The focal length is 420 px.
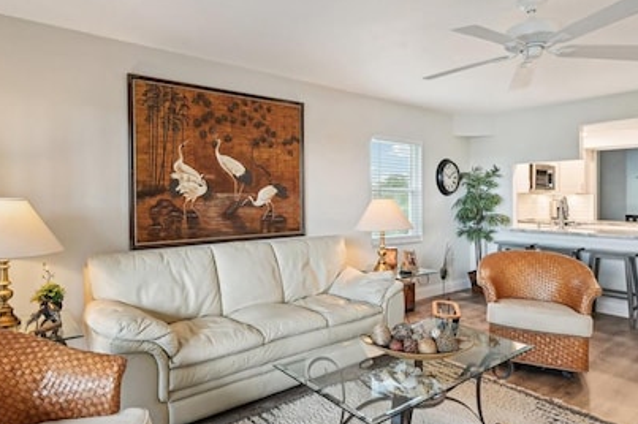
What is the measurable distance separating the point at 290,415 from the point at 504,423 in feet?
3.94

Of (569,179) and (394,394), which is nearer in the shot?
(394,394)

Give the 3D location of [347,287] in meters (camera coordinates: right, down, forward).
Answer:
(0.23, 0.63, 3.56)

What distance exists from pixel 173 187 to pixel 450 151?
404 cm

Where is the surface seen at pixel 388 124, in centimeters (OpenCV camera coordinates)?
(82, -105, 502)

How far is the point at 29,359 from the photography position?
5.28 feet

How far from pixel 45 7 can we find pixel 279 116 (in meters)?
1.96

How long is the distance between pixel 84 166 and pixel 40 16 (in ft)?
3.20

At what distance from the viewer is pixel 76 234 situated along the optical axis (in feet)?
9.33

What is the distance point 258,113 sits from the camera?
376 centimetres

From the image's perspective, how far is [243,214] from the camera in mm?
3653

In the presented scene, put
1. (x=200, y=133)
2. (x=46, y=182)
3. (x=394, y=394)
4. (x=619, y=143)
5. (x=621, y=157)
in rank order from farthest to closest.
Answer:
1. (x=621, y=157)
2. (x=619, y=143)
3. (x=200, y=133)
4. (x=46, y=182)
5. (x=394, y=394)

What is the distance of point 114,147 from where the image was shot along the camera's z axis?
2.99m

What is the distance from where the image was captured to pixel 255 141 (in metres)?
3.74

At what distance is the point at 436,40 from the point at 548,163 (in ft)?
11.2

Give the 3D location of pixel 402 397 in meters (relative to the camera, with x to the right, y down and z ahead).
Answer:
(0.36, 0.81, 1.88)

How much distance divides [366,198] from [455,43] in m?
1.99

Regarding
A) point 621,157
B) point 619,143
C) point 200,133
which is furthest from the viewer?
point 621,157

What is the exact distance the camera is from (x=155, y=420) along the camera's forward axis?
224 centimetres

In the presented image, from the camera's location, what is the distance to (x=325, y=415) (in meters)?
2.48

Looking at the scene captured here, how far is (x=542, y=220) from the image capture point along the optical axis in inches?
238

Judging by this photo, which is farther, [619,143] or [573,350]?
[619,143]

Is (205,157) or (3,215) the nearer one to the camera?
(3,215)
